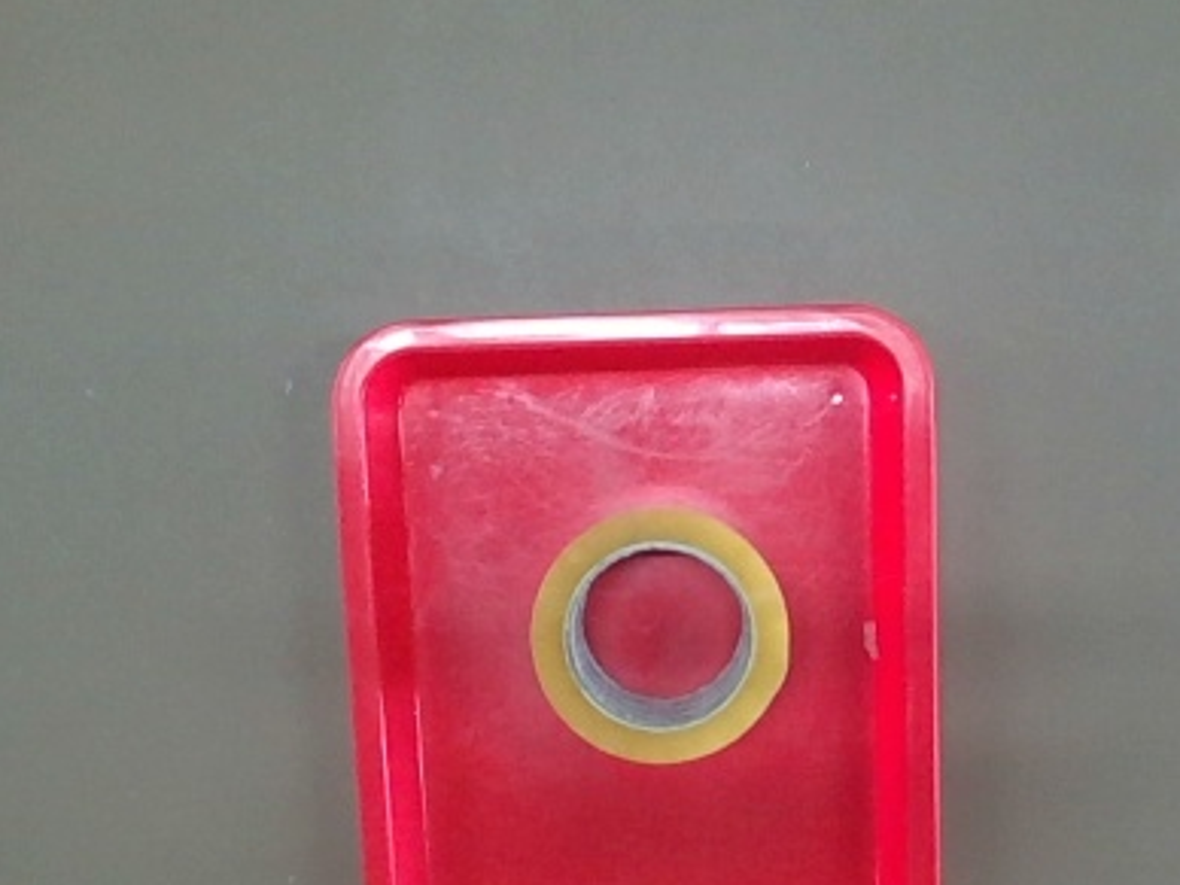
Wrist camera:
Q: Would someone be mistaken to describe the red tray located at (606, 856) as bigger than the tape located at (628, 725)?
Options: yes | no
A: no
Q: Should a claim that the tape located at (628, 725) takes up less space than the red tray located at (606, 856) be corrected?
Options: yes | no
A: no
